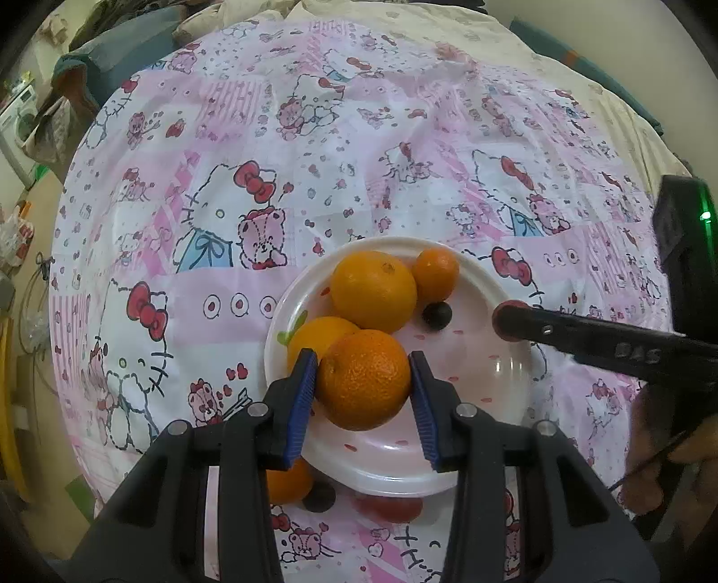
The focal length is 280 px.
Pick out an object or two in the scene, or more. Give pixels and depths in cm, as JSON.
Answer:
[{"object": "printed sheet", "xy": [314, 135], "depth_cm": 27.9}, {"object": "dark berry", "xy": [436, 315], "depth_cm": 21.2}, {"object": "red tomato", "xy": [391, 507], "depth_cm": 14.0}, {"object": "white plate", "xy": [494, 404], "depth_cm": 18.3}]

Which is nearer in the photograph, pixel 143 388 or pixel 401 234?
pixel 143 388

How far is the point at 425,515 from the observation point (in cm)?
15.1

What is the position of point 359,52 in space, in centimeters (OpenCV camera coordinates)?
(-0.2, -46.5, 40.0)

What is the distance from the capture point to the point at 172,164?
0.771 ft

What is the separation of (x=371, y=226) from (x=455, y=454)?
8.07 inches

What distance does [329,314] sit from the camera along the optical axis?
0.670 feet

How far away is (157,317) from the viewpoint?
171 mm

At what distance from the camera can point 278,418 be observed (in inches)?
3.00

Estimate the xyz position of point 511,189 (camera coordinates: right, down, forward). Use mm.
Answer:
(186, -122, 288)

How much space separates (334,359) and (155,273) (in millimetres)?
180

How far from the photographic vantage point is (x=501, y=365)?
0.197m

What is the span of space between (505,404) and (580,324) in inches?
4.28

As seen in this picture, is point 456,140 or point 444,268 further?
point 456,140

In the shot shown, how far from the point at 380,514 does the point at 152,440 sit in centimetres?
16.8

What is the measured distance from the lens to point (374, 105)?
0.328m

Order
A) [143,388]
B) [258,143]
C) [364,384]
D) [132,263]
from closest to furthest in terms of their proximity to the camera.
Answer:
1. [364,384]
2. [143,388]
3. [132,263]
4. [258,143]

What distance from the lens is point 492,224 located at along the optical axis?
0.260 meters
